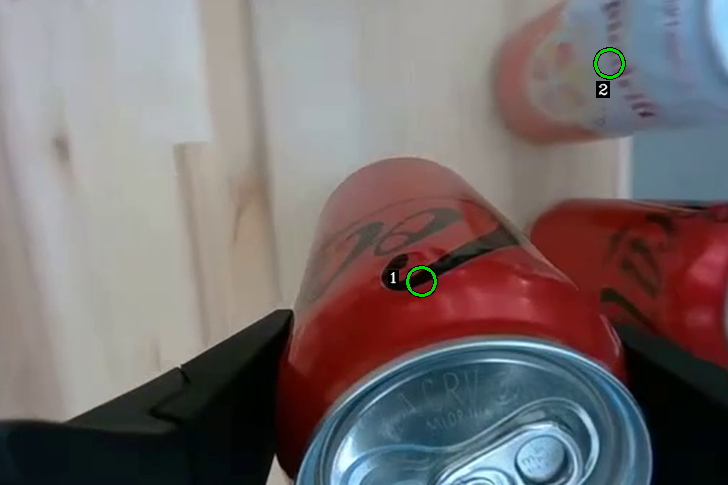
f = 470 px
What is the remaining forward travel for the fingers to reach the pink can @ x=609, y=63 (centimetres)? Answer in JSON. {"value_cm": 8.0}
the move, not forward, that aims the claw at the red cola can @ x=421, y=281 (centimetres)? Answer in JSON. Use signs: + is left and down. {"left_cm": 0.7, "down_cm": -2.6}
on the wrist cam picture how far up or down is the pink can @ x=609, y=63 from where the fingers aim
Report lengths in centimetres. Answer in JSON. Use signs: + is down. {"down_cm": -6.0}
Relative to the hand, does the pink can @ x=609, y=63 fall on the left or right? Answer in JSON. {"value": "right"}
